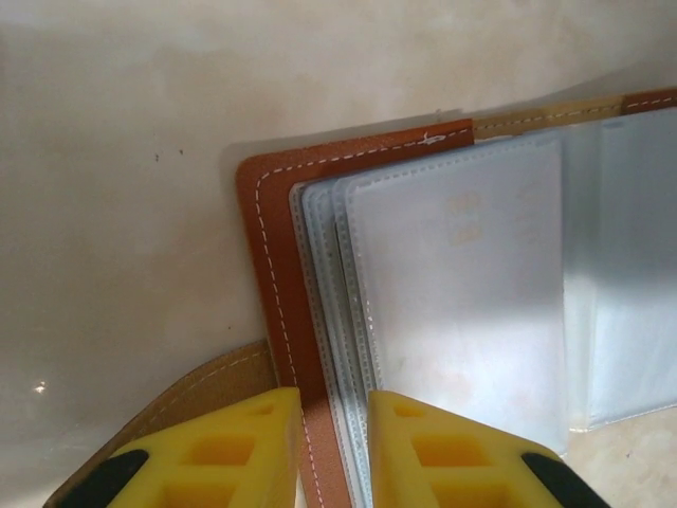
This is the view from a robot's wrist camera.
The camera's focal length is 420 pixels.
From where the picture was taken, pixel x=469, y=253 is about 4.0 in away.
Going straight from pixel x=272, y=287 to pixel x=469, y=253 covers 1.9 in.
Depth-wise, of pixel x=592, y=125 and pixel x=35, y=150, the nearer is pixel x=35, y=150.
Pixel x=272, y=287 has a depth from the camera of 3.6 in.
Pixel x=211, y=255 appears at a camera distance of 3.5 in.
In this image, the depth of pixel x=97, y=144 is roughly 3.0 in.
The estimated depth of pixel x=272, y=221 from the camera is 3.5 in.
